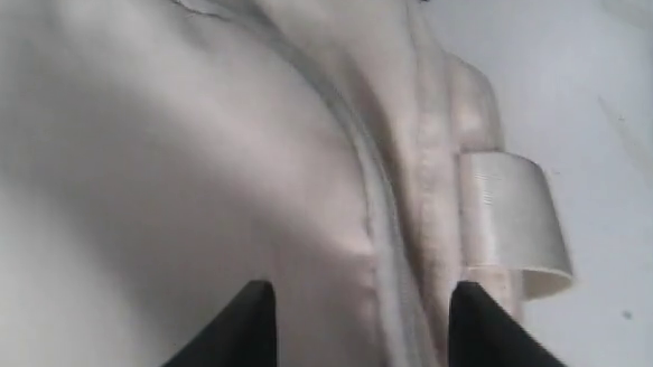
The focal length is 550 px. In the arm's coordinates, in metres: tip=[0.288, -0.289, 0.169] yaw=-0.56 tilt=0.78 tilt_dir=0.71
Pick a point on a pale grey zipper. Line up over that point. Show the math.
Pale grey zipper: at (386, 267)
Where the gripper would land: (324, 337)
Offset right in the image ~ 0.017 m
Offset up in the image ~ 0.019 m
Image right, in the arm's axes = (cos(yaw), sin(yaw)) = (cos(-0.56), sin(-0.56)) = (0.847, -0.531)
Image up, in the arm's axes = (-sin(yaw), cos(yaw)) = (0.531, 0.847)
Move = offset right * image right + offset up * image up = 0.017 * (0.847, -0.531) + 0.019 * (0.531, 0.847) = (0.024, 0.007) m
New position = tip + move = (0.288, -0.289) + (0.024, 0.007) = (0.312, -0.282) m
Length of the move = sqrt(0.024**2 + 0.007**2) = 0.025 m
Lined up before moving (within 0.02 m)? 0.025 >= 0.02, so no
